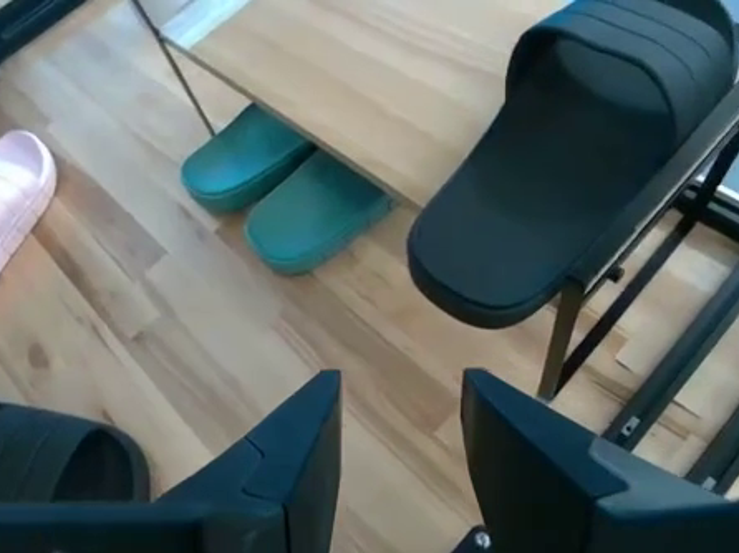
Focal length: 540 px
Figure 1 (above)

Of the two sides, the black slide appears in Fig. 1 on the right.
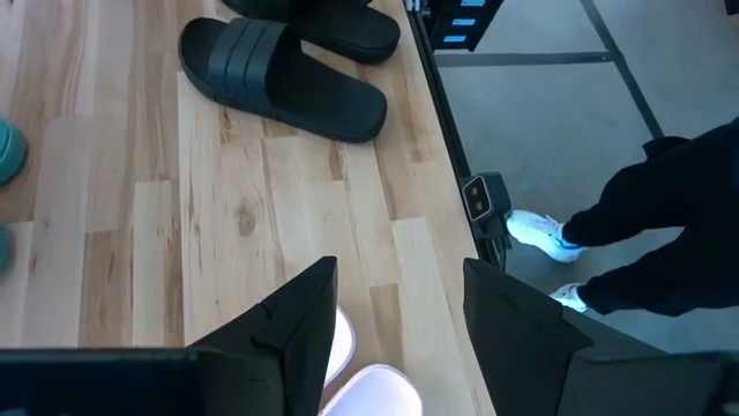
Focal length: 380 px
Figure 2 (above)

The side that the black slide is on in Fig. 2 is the left.
